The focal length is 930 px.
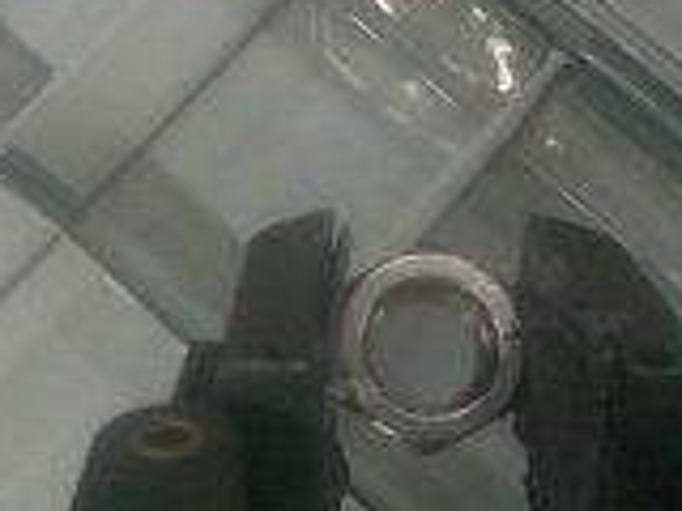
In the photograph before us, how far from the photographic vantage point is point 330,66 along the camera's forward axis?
6.61 inches

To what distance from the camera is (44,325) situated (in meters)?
0.161

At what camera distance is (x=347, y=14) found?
16.9 cm

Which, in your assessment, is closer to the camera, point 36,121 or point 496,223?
point 36,121

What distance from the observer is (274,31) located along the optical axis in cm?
16.9

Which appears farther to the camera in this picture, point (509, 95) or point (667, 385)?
point (509, 95)

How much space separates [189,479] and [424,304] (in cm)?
4.2

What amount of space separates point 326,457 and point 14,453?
9.7 centimetres

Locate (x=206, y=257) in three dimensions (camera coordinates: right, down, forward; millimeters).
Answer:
(-24, 0, 163)

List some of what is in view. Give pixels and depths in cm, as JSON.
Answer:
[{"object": "metal hex nut", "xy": [428, 351], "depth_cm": 10.2}]

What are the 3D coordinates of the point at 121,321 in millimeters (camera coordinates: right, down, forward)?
(-38, 11, 161)

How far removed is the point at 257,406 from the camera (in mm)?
76

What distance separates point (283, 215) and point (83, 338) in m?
0.041

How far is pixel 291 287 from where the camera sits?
0.090 m

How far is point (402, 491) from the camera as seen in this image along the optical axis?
15.6 centimetres

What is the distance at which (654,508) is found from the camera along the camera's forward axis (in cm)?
7.5

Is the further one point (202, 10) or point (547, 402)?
point (202, 10)
